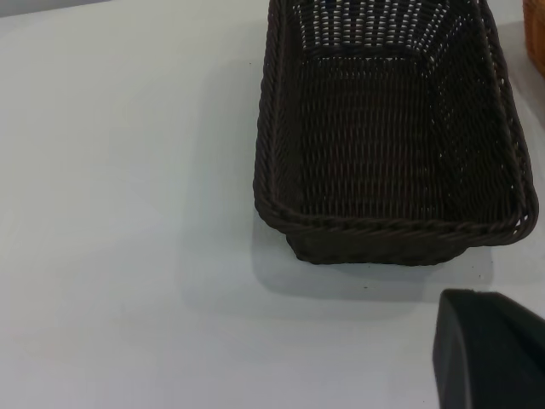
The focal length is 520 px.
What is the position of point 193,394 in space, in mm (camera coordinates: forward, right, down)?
(408, -65, 143)

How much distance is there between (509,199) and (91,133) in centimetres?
40.8

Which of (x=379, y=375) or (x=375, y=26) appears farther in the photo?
(x=375, y=26)

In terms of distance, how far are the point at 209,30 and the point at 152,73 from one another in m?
0.097

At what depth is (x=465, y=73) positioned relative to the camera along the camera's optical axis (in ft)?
1.595

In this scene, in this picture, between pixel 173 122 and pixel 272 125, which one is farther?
pixel 173 122

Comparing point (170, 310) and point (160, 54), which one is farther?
point (160, 54)

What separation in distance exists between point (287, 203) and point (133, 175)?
0.184 m

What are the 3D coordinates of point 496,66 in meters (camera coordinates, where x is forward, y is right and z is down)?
(0.448, 0.185, -0.122)

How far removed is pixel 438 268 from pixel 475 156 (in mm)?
101

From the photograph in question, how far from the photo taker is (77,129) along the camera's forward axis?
554 mm

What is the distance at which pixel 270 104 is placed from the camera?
1.419 ft

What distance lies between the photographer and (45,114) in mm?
567

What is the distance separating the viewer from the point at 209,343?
429mm

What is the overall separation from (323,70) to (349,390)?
34.1 centimetres

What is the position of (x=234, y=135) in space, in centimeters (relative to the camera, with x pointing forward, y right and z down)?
(54.7, -4.5, -7.9)

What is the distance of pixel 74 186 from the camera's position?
516 mm

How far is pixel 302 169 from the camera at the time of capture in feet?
1.654

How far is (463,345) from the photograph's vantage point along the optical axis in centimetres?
9.5

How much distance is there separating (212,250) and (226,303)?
0.054 metres

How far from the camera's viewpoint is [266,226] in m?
0.487
